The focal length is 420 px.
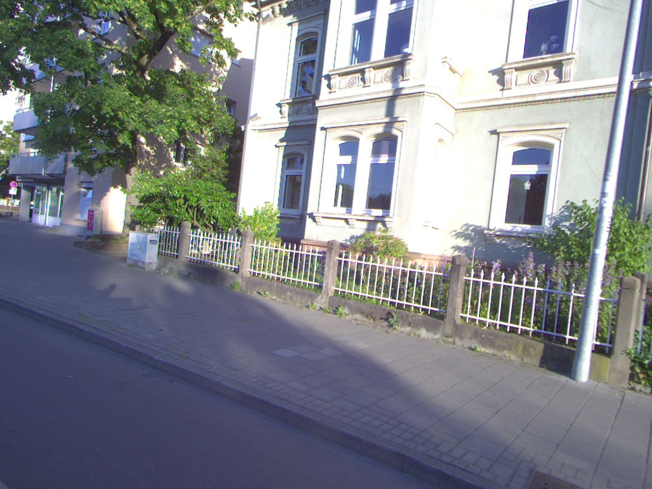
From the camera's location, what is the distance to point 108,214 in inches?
788

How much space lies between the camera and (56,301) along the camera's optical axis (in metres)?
7.29

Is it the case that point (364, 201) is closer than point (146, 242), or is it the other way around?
point (364, 201)

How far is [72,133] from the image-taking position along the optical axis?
48.5 ft

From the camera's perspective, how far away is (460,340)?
6307 mm

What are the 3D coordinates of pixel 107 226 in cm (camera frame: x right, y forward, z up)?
(-981, 2003, 79)

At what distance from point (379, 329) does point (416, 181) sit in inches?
162

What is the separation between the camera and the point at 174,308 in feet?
24.8

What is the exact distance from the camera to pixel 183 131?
16.9 metres

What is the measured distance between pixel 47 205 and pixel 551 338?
3257cm

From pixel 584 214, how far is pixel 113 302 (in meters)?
8.83

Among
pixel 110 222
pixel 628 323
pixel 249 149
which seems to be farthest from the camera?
pixel 110 222

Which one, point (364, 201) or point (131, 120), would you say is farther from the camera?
point (131, 120)

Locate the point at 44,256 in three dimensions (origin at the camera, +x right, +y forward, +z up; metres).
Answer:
(-8.59, 13.78, -0.35)

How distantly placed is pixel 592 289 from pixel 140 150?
20379 millimetres

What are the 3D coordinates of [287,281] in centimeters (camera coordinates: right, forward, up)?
(-82, 928, -77)

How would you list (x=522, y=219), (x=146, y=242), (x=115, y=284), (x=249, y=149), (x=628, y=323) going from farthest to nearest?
(x=249, y=149) > (x=146, y=242) > (x=522, y=219) > (x=115, y=284) > (x=628, y=323)

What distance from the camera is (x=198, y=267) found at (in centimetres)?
1112

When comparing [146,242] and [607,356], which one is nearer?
[607,356]

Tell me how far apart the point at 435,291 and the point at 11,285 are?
7.87 metres

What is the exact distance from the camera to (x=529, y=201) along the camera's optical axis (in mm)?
13243

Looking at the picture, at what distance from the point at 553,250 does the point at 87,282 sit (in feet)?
32.1

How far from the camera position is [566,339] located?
5444 millimetres
